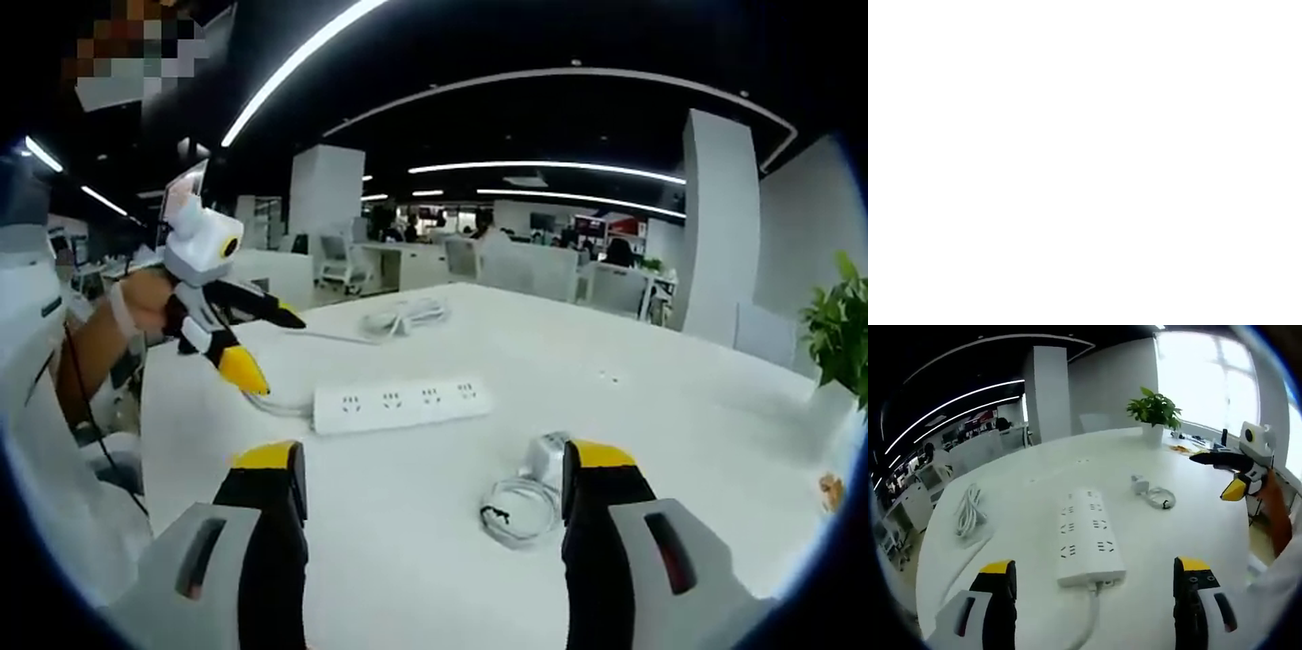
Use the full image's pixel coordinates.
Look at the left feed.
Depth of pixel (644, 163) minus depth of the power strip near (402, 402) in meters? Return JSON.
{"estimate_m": 2.8}
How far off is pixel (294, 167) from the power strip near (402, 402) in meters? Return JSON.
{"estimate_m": 5.6}
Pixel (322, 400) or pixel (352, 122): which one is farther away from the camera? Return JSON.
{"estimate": "pixel (352, 122)"}
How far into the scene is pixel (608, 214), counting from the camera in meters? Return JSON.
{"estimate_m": 4.2}
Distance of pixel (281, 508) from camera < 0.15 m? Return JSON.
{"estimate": true}
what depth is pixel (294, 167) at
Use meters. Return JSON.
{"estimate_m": 4.3}
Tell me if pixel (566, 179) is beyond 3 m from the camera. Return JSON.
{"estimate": true}
